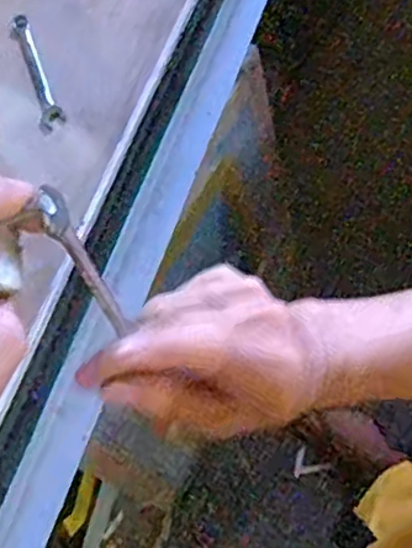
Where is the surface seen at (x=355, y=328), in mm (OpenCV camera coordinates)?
(84, 29, 415)

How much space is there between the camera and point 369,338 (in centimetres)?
41.3

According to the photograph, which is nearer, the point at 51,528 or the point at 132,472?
the point at 51,528

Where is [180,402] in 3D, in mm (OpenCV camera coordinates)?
(-12, 58, 348)

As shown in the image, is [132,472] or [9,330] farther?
[132,472]

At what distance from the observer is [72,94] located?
27.04 inches

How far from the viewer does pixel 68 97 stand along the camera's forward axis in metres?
0.686

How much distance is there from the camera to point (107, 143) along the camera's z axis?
676 mm

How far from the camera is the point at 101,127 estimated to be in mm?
678

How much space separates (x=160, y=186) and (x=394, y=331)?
1.051ft

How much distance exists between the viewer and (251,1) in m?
0.723

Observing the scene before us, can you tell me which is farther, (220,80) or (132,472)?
(220,80)

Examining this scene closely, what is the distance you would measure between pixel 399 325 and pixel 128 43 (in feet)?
1.420

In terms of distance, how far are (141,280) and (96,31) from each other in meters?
0.273

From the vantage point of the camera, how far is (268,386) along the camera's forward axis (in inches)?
13.56

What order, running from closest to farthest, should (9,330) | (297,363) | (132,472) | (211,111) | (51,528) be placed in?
(9,330), (297,363), (51,528), (132,472), (211,111)

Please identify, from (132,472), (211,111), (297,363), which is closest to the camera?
(297,363)

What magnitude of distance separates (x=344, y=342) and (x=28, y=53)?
0.476 metres

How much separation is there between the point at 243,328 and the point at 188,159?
38.1cm

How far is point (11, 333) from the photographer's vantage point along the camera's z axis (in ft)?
1.006

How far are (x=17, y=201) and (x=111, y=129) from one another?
0.392m

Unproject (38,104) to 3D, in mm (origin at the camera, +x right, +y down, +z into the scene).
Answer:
(-167, -169, 687)

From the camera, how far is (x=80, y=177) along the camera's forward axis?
2.173ft
